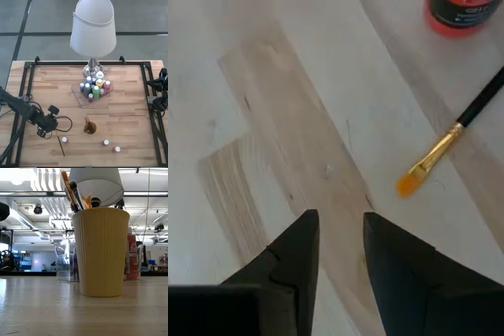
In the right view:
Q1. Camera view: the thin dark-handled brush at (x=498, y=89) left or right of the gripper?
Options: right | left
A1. right

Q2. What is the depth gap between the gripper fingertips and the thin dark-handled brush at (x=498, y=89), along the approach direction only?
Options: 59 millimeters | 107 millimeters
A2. 59 millimeters

